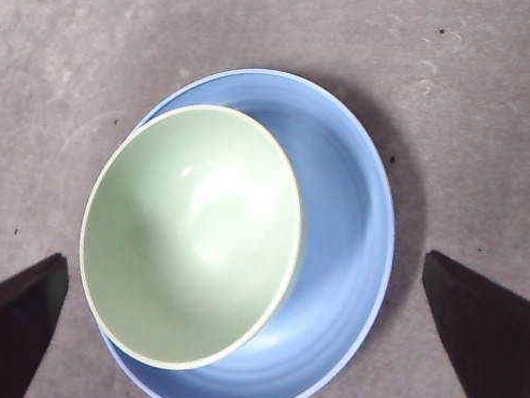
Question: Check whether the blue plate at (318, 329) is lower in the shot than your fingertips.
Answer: yes

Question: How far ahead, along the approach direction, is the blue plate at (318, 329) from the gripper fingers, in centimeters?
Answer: 10.5 cm

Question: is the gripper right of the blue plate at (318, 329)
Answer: no

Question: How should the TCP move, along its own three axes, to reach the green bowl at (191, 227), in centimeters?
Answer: left 3.3 cm, down 7.5 cm, forward 15.0 cm

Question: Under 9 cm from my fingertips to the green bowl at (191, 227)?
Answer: no

